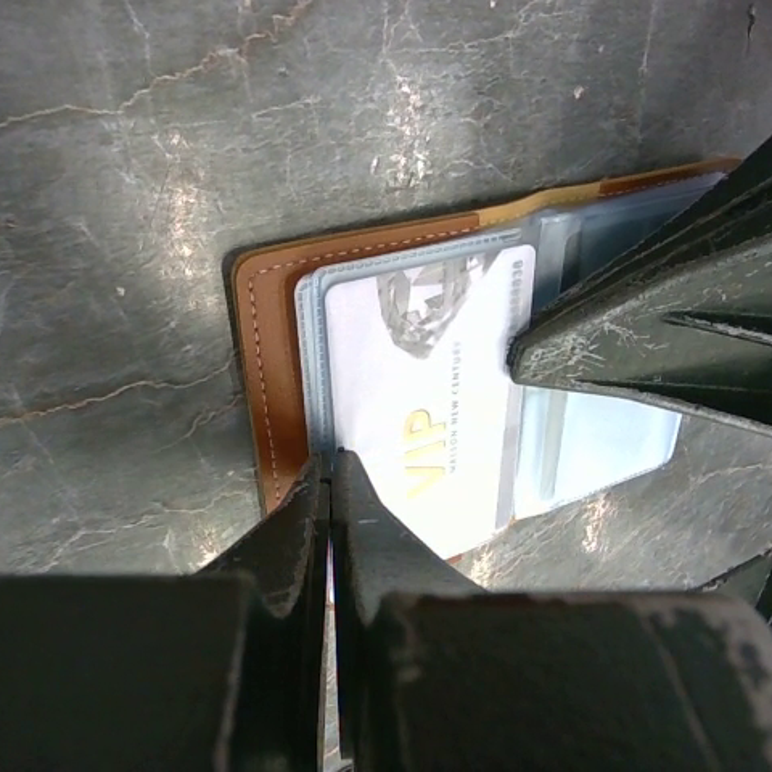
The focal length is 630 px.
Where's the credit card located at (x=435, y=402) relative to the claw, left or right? right
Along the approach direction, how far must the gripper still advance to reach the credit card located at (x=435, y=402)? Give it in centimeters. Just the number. 1.8
